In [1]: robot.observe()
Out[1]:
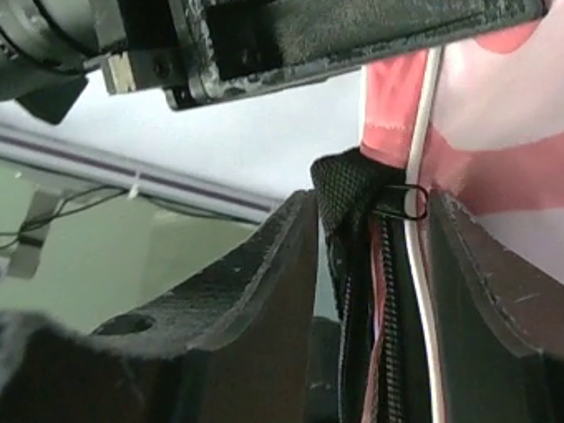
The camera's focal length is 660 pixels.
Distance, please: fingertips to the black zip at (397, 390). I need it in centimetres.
about 5 cm
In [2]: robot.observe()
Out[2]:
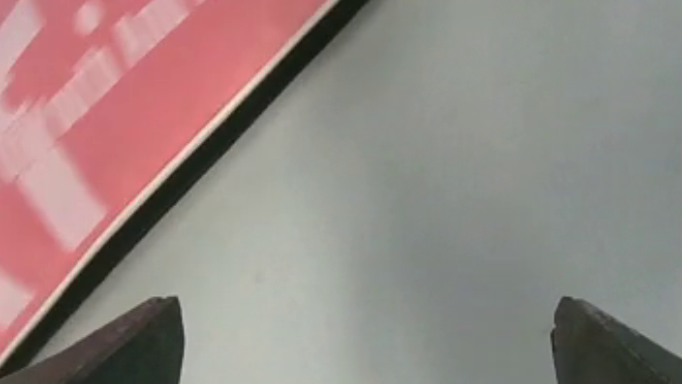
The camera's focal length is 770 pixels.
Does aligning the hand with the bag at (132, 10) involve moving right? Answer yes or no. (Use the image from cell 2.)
no
